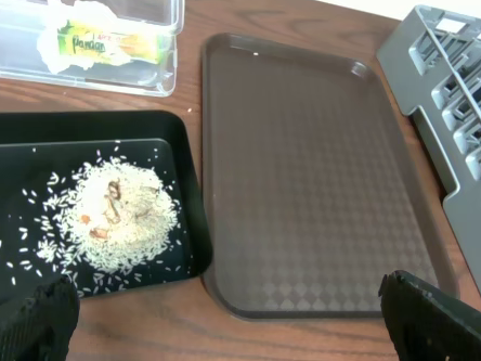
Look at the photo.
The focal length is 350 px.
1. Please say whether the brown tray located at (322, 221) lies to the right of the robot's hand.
yes
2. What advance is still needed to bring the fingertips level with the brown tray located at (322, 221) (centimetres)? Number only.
27.8
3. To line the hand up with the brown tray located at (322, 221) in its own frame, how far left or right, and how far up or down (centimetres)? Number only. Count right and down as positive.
[11.4, 17.1]
